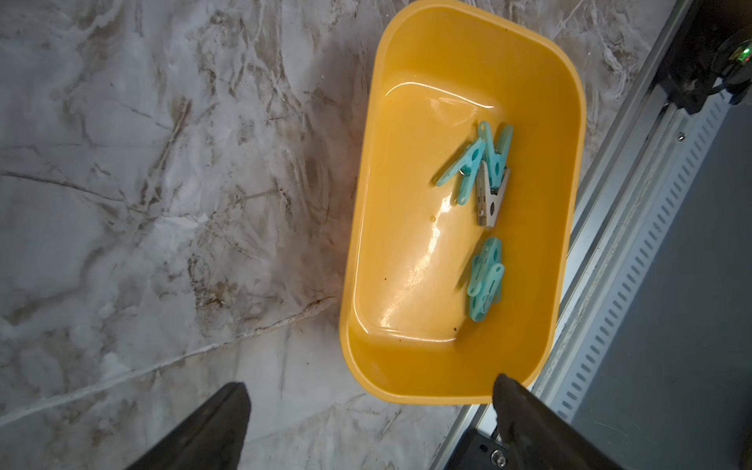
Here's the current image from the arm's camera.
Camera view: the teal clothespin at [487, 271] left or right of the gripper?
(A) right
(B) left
(A)

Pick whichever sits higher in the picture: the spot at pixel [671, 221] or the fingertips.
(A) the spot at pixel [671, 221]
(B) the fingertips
(A)

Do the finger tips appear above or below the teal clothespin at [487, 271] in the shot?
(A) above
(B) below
(B)

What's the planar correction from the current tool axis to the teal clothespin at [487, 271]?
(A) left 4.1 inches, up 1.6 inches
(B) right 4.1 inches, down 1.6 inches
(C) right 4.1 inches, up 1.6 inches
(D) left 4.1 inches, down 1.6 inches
(B)

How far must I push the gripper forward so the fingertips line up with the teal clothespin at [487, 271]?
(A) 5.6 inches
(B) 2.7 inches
(A)

